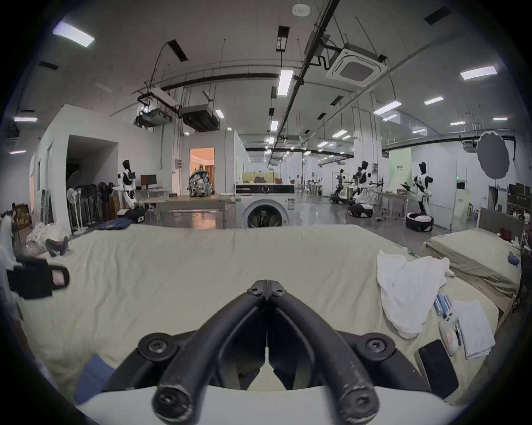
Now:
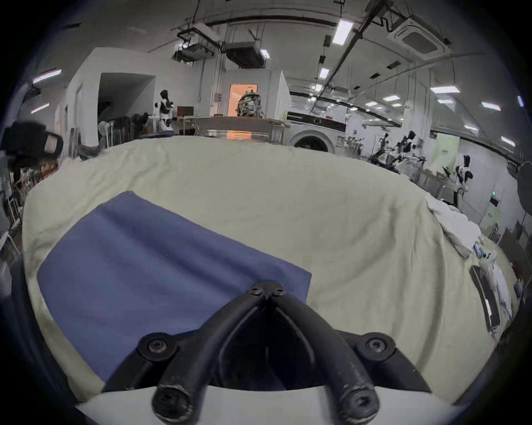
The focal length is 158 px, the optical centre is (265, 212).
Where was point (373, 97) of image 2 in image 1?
[323, 136]
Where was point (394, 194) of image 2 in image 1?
[334, 281]
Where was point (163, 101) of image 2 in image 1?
[125, 172]
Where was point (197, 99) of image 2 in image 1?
[159, 166]
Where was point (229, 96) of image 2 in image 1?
[189, 162]
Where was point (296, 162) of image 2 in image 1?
[231, 271]
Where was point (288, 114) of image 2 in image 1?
[237, 186]
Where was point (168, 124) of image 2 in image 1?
[132, 196]
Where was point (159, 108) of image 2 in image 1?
[122, 179]
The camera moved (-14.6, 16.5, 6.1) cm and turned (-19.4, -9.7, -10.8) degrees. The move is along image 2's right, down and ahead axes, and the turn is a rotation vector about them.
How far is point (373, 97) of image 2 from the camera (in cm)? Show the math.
In image 1: (323, 136)
Lens distortion: too large to triangulate
Depth ≈ 512.9 cm
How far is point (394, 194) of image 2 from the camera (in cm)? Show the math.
In image 1: (334, 281)
Lens distortion: too large to triangulate
Depth ≈ 38.4 cm
